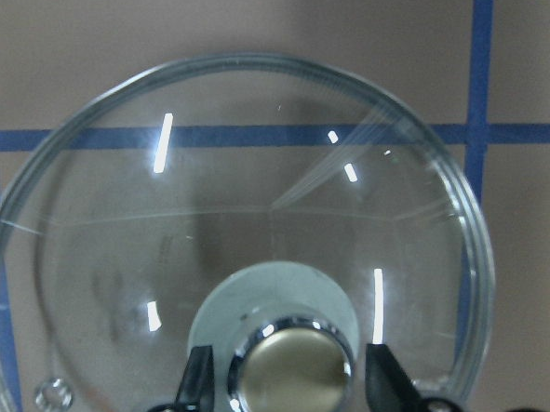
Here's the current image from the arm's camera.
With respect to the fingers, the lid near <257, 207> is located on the left.
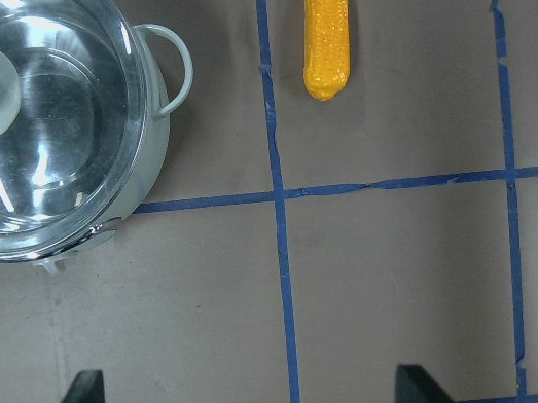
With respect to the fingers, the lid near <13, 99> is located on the left.
